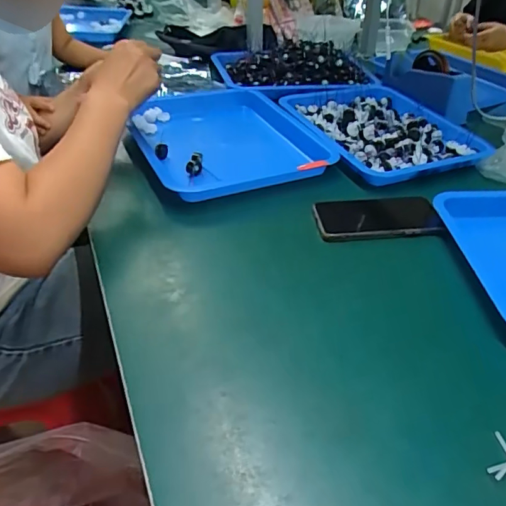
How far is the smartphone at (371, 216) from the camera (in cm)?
60.5
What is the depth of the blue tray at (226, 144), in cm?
75.1
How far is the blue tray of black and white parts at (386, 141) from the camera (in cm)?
81.9
